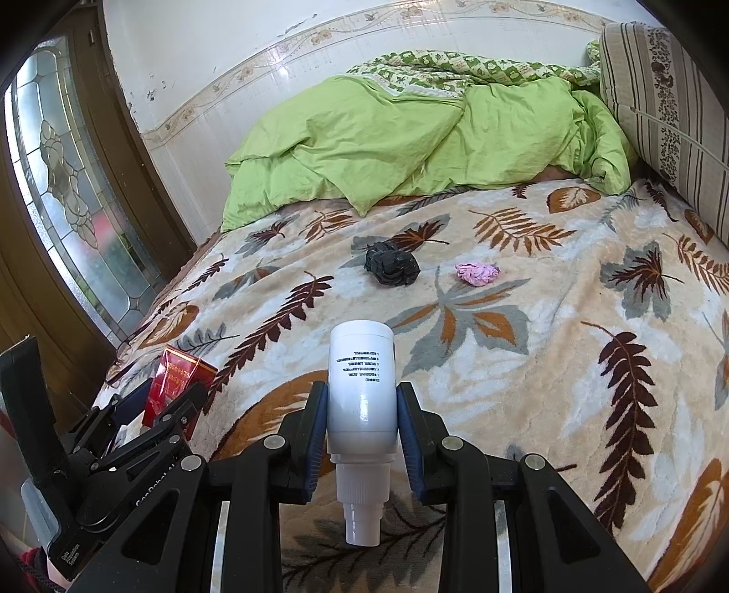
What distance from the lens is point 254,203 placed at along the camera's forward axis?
64.3 cm

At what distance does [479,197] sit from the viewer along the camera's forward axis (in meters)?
0.45

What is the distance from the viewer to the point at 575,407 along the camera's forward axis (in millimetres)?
148

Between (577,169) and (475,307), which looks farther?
(577,169)

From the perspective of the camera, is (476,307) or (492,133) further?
(492,133)

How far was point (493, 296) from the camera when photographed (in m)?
0.27

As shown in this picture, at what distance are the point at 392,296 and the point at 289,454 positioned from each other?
0.836 feet

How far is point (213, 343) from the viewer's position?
348 millimetres

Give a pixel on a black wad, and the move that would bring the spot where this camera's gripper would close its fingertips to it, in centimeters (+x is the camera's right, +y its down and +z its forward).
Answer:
(391,263), offset (3.4, -9.3, 17.5)

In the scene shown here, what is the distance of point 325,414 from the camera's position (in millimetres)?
106

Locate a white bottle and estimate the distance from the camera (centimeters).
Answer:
(361,388), 10.6 centimeters

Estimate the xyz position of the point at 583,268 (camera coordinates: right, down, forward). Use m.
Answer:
(0.243, -0.050, 0.229)

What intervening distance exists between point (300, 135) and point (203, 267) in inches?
15.08

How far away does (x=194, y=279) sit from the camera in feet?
1.89

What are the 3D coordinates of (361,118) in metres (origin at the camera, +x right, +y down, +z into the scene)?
(0.004, -0.407, 0.477)

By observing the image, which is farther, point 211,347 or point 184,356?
point 211,347

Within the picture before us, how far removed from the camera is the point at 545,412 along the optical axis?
0.516 ft

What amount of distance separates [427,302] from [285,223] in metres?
0.43

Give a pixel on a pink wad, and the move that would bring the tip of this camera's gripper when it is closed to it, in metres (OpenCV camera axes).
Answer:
[477,273], offset (0.122, -0.081, 0.145)

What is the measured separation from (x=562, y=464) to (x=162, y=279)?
120.5 cm

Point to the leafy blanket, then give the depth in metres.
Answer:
[569, 329], 0.198 metres

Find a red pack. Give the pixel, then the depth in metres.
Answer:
(175, 383), 0.179 metres
